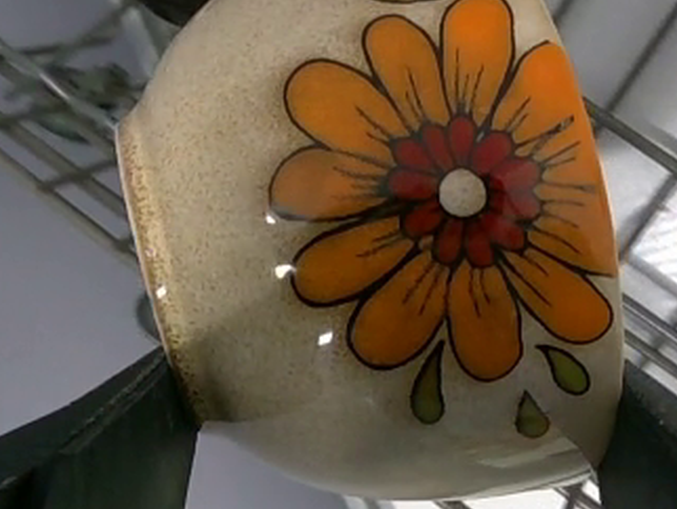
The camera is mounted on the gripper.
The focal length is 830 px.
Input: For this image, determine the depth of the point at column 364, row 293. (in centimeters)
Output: It's about 11.2 cm away.
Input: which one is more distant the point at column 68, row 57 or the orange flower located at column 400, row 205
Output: The point at column 68, row 57 is further away.
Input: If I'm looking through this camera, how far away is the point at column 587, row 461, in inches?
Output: Roughly 4.7 in from the viewpoint.
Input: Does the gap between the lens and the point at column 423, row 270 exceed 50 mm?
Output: yep
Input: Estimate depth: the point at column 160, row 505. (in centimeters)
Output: Its depth is about 12.7 cm.
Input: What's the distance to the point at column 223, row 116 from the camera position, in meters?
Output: About 0.114 m from the camera.
